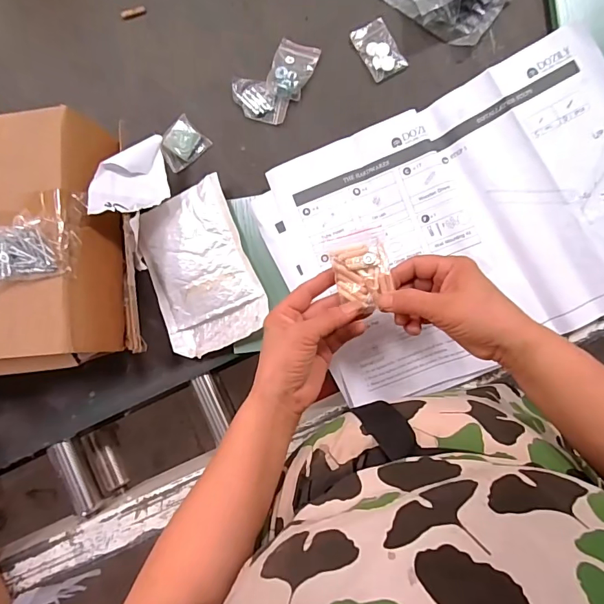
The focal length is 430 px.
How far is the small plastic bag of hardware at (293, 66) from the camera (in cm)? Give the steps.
Endpoints: (300, 44), (281, 97)
Actual size ≈ 6.4 cm
Size in pixels = √((300 - 281)² + (97 - 44)²) = 56 px
Depth = focal length · actual size / size in pixels = 430 · 6.4 / 56 = 49.1 cm
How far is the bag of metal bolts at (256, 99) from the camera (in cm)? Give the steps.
Endpoints: (231, 92), (288, 108)
Actual size ≈ 6.7 cm
Size in pixels = √((288 - 231)² + (108 - 92)²) = 59 px
Depth = focal length · actual size / size in pixels = 430 · 6.7 / 59 = 48.8 cm
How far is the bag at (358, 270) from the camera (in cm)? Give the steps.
Endpoints: (348, 233), (371, 313)
Actual size ≈ 7.5 cm
Size in pixels = √((371 - 348)² + (313 - 233)²) = 83 px
Depth = focal length · actual size / size in pixels = 430 · 7.5 / 83 = 38.9 cm
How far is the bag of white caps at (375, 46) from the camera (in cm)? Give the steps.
Endpoints: (363, 26), (392, 75)
Actual size ≈ 6.4 cm
Size in pixels = √((392 - 363)² + (75 - 26)²) = 57 px
Depth = focal length · actual size / size in pixels = 430 · 6.4 / 57 = 48.3 cm
